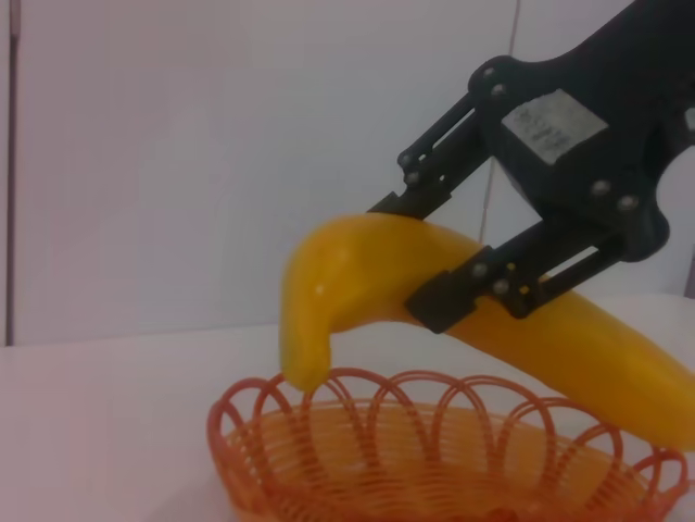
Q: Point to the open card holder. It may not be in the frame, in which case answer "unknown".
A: unknown
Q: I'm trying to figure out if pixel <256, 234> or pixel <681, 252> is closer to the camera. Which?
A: Pixel <256, 234>.
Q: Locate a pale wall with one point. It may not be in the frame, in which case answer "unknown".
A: <164, 163>
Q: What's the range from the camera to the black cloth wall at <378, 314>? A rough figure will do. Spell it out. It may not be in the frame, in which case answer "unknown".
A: unknown
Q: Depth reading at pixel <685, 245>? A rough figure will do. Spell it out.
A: Eight hundred fifty millimetres.
